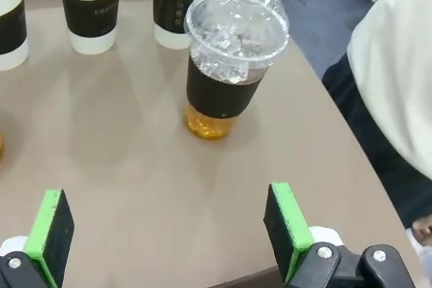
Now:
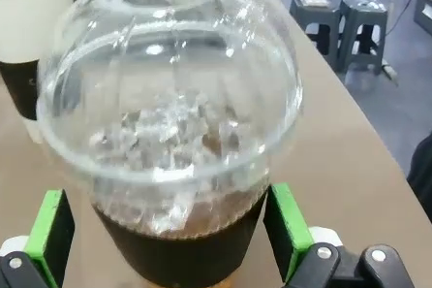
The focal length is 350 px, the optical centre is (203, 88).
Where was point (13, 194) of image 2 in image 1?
[79, 91]
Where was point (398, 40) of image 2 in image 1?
out of view
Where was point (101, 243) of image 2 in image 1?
[152, 112]
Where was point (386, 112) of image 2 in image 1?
[295, 28]
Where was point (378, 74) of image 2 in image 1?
out of view
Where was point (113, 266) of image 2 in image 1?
[164, 124]
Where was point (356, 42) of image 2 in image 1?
out of view
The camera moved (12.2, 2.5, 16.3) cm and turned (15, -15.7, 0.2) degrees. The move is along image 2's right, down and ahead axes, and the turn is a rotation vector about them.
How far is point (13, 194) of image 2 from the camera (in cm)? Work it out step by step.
Match in image 1: (79, 91)
Lens distortion: too large to triangulate
Depth ≈ 25.1 cm
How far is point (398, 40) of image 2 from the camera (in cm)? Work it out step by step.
Match in image 1: out of view, so can't triangulate
Depth ≈ 251.4 cm
